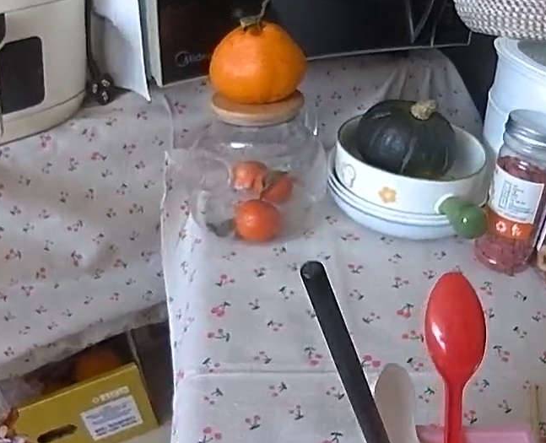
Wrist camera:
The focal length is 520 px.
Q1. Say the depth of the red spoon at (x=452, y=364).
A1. 20.0 centimetres

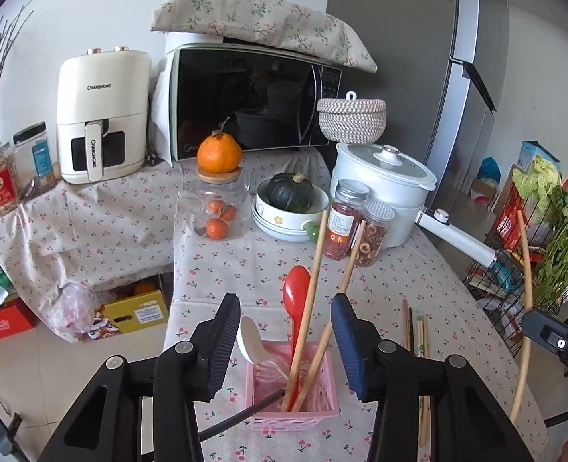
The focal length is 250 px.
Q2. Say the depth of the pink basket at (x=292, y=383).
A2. 19.9 centimetres

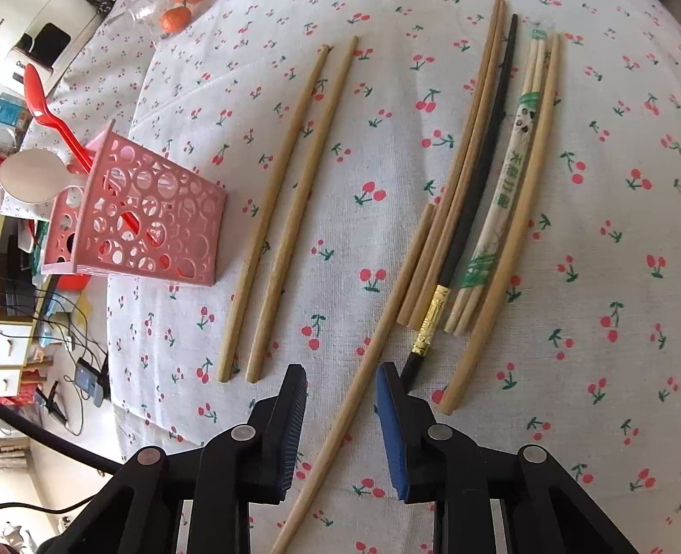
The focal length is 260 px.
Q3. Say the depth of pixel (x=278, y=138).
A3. 18.9 centimetres

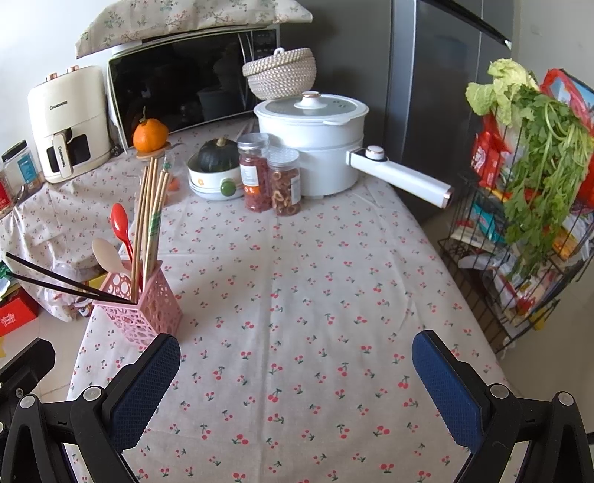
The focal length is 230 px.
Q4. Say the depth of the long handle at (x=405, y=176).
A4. 45.0 centimetres

